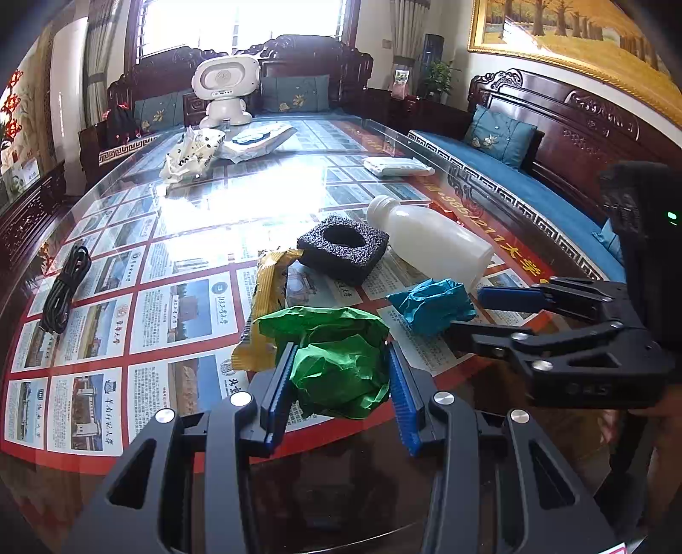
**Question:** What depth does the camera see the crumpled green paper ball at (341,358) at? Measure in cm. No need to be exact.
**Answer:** About 10 centimeters.

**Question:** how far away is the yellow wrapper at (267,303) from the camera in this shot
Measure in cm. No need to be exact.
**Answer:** About 16 centimeters from the camera.

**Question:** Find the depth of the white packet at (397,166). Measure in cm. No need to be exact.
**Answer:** Estimated at 45 centimeters.

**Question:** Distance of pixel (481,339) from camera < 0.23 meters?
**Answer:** yes

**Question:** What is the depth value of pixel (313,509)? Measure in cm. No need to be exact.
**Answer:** Pixel (313,509) sits about 10 centimeters away.

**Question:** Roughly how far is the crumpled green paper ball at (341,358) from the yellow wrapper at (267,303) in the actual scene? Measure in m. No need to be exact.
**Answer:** They're about 0.08 meters apart.

